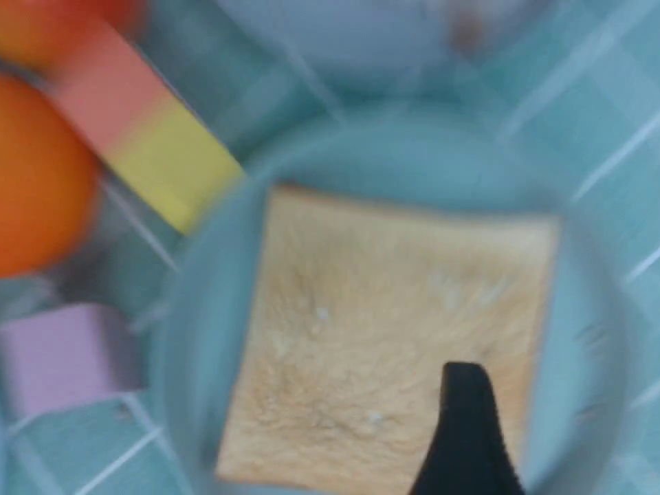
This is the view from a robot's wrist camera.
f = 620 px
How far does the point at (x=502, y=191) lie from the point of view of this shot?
approx. 28.7 cm

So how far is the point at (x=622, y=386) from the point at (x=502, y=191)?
approx. 10.2 cm

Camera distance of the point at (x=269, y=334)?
approx. 24.7 cm

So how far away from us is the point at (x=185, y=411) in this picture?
approx. 27.7 cm

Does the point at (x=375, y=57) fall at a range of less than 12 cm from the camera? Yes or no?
no

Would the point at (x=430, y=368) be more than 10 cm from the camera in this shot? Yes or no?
yes

